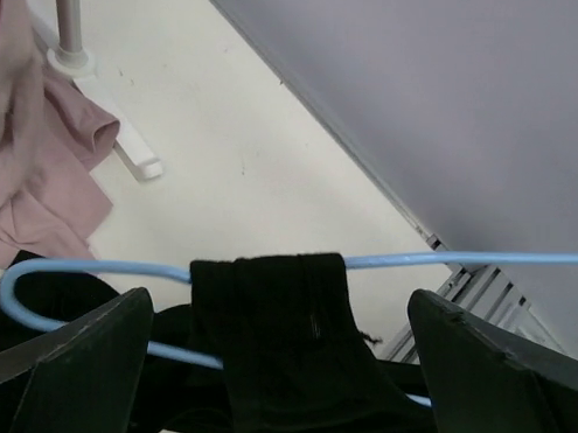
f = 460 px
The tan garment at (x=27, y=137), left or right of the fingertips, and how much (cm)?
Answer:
Left: 22.6 cm
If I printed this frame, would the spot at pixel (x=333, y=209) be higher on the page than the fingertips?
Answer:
Yes
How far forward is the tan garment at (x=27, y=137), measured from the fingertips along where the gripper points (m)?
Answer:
0.239 m
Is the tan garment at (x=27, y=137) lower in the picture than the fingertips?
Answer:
No
